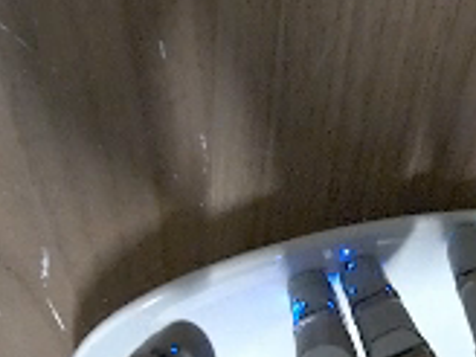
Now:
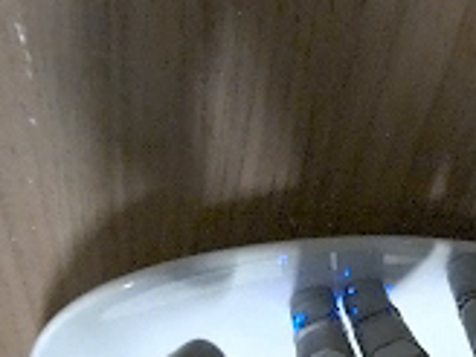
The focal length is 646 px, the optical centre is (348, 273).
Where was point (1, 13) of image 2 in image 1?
[179, 127]
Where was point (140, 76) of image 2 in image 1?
[278, 163]
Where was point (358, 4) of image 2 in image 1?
[451, 91]
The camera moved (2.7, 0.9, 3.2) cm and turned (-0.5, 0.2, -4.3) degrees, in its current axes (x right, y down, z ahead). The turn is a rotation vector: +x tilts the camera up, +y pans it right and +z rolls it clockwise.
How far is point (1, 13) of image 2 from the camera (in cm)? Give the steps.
Same point in image 1: (179, 127)
Lens distortion: small, but non-square pixels can throw off triangulation
Depth by eye: about 12.2 cm
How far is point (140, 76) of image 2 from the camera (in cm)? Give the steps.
Same point in image 1: (278, 163)
Lens distortion: small, but non-square pixels can throw off triangulation
Depth by eye: about 13.6 cm
